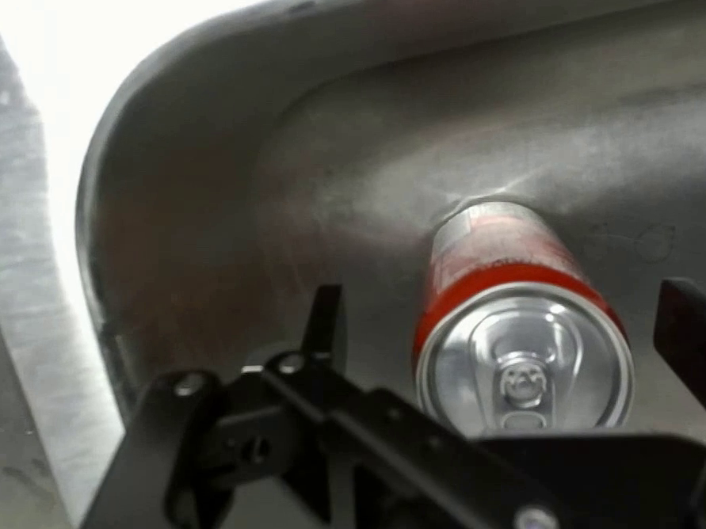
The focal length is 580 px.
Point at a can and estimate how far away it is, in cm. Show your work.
Pixel: (522, 348)
Edge pixels: (418, 324), (611, 309)
Size in the image = √((611 − 418)² + (324 − 309)²) = 194 px
Real size ≈ 4.8 cm
Distance from the camera = focal length × real size / size in the image = 580 × 4.8 / 194 = 14.4 cm
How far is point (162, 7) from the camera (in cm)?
11.3
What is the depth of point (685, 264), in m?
0.240
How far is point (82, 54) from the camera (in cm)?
11.6
